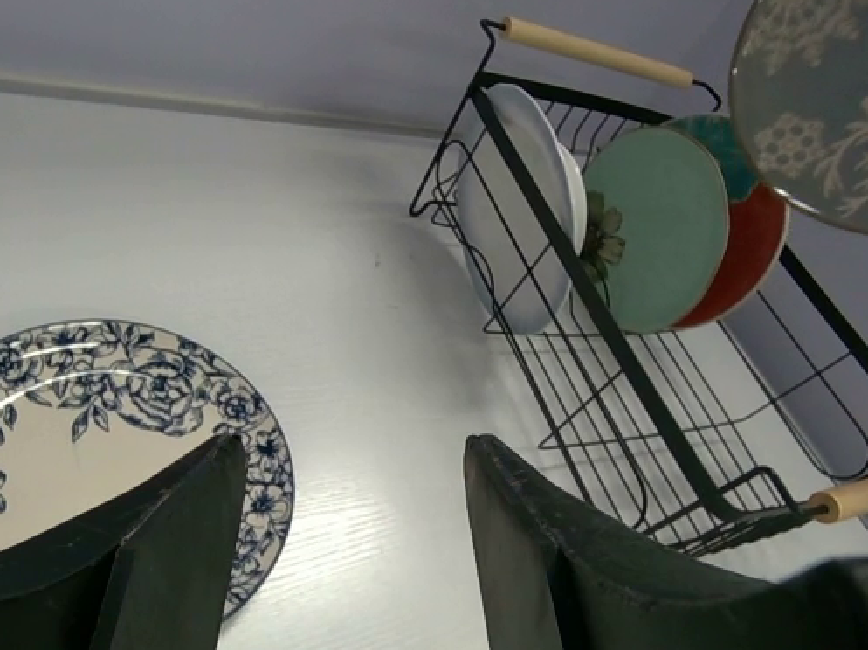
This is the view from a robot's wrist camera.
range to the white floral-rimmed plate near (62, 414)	41 cm
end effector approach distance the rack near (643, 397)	18 cm
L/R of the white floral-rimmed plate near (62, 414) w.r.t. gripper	Left
